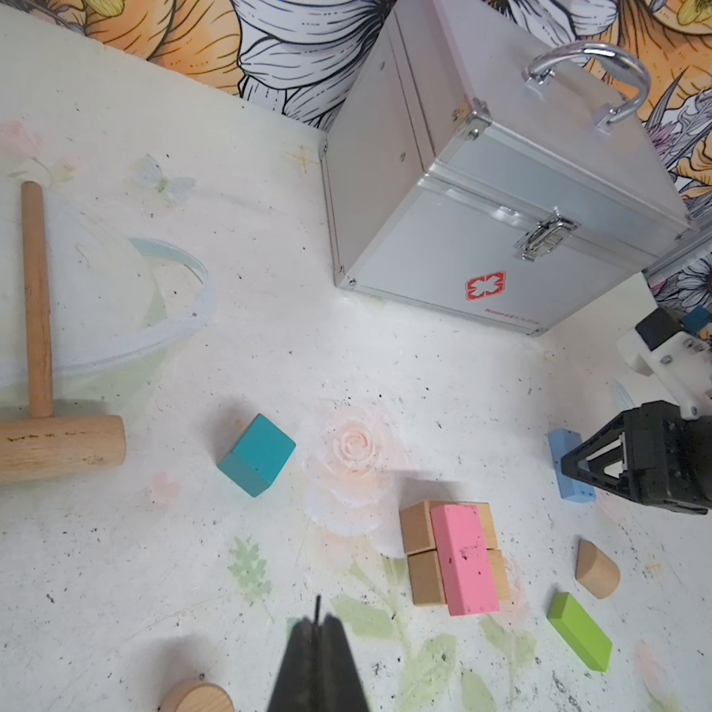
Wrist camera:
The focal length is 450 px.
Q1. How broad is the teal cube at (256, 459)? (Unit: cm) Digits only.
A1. 3.9

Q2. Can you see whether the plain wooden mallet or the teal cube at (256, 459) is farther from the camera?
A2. teal cube

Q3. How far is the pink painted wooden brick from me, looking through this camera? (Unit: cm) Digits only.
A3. 28.6

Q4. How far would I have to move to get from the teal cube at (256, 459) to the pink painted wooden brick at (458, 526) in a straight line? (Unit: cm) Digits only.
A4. 13.4

